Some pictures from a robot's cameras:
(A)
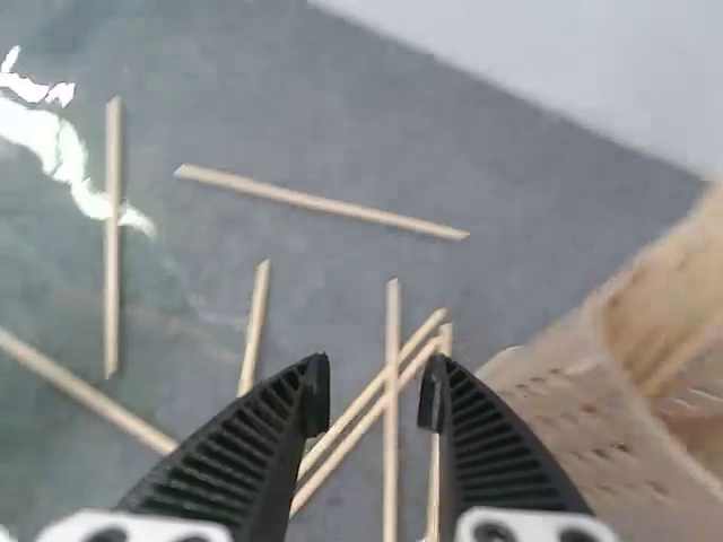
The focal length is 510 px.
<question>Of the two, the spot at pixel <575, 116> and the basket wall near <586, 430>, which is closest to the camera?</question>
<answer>basket wall near <586, 430></answer>
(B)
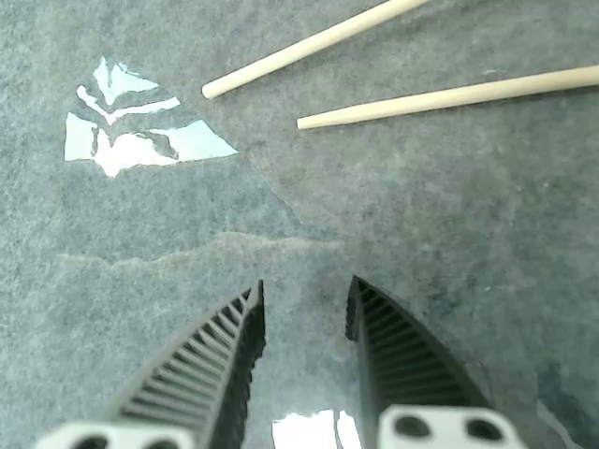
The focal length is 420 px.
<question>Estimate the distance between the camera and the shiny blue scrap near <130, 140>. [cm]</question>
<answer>18.6</answer>
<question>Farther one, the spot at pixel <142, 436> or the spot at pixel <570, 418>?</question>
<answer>spot at pixel <570, 418></answer>
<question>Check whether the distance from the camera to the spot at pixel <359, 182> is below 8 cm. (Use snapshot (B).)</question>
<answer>no</answer>
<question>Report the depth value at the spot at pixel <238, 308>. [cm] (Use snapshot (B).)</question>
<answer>11.8</answer>
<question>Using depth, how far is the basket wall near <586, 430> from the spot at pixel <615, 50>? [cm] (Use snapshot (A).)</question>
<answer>29.2</answer>
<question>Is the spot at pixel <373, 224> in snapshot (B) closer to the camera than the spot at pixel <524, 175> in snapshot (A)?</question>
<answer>yes</answer>
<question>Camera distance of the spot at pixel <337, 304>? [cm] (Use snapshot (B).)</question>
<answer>14.5</answer>
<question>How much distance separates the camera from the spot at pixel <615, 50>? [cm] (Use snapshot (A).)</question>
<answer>35.8</answer>
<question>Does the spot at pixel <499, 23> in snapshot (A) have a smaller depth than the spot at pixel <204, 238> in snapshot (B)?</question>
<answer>no</answer>
